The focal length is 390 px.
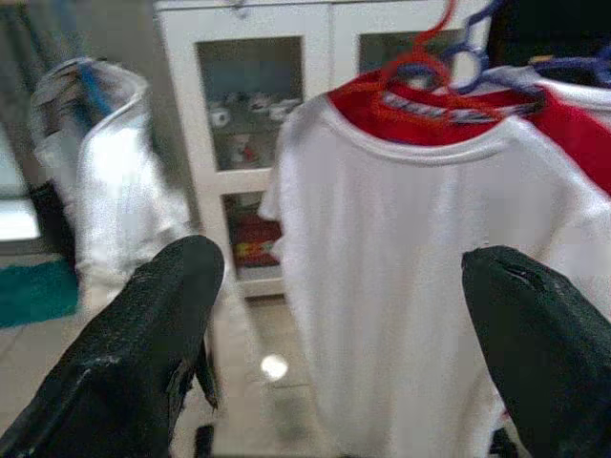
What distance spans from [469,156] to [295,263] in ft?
0.968

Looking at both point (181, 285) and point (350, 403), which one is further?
point (350, 403)

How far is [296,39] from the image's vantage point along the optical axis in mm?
819

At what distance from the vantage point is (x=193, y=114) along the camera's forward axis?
88.4cm

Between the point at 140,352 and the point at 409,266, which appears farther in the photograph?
the point at 409,266

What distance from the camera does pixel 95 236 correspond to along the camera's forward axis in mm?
263

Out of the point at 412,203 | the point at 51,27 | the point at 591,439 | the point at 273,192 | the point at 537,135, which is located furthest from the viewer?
the point at 51,27

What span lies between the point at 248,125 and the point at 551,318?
0.928 meters

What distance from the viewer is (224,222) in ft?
3.489

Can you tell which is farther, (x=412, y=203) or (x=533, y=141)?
(x=412, y=203)

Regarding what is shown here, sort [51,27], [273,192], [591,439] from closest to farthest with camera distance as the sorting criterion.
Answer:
[591,439] < [273,192] < [51,27]

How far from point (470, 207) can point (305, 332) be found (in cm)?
35.2

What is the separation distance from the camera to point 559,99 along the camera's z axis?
10.87 inches

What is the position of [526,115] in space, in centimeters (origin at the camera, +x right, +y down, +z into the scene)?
(16.3, -8.4, 28.9)

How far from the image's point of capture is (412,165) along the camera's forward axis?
1.154 feet

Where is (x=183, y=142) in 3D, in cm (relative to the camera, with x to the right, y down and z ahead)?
(-29.5, -20.2, 91.6)

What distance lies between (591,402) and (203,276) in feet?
0.248

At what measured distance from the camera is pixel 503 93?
310 millimetres

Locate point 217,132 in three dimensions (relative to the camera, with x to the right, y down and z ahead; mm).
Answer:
(-220, -231, 935)

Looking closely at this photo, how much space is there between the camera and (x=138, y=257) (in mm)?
282

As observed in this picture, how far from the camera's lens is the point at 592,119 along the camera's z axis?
265 millimetres

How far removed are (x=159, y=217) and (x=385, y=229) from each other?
22.6 cm
